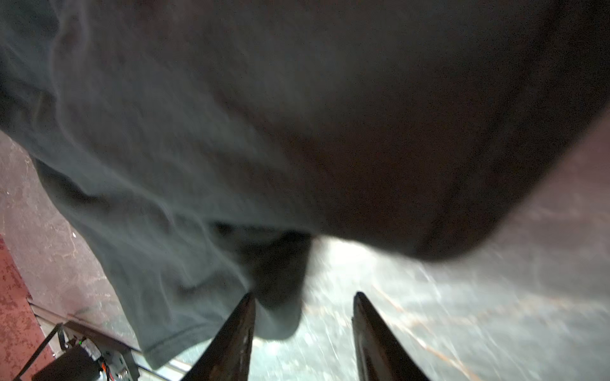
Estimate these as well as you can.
<question>What does the arm have to do, in the gripper's frame, to bring its fingertips to the black fabric at [223, 130]? Round it. Don't use digits.</question>
<answer>left: three centimetres / up: six centimetres / forward: three centimetres</answer>
